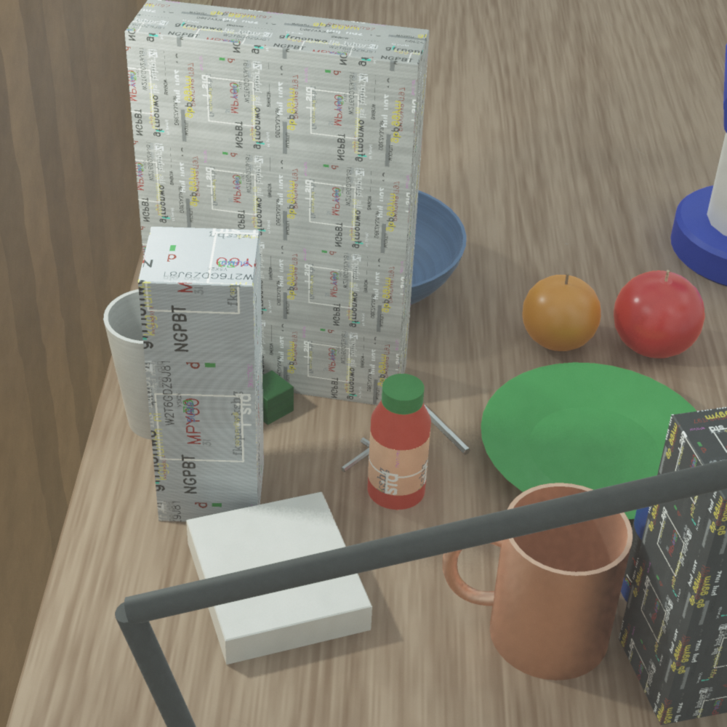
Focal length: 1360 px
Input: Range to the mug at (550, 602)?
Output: 85 centimeters
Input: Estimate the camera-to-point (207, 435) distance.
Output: 94 centimeters
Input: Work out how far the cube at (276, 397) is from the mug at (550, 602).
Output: 31 centimeters
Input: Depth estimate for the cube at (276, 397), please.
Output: 107 centimeters
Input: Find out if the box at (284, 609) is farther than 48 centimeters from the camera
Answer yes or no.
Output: Yes
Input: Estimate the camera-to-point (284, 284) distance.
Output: 104 centimeters
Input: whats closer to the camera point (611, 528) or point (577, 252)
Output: Point (611, 528)
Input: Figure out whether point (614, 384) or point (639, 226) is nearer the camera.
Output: Point (614, 384)
